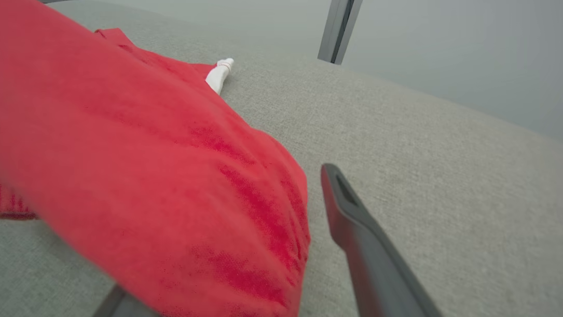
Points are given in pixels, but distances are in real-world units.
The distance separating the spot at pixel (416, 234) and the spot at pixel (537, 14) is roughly 578 mm.
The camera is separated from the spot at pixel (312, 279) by 136 mm.
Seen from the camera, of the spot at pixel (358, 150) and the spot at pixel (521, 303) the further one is the spot at pixel (358, 150).
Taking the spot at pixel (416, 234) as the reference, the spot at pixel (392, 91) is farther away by 159 mm.
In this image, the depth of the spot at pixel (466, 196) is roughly 195 mm.
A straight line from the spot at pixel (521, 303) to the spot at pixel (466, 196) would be 75 mm long.
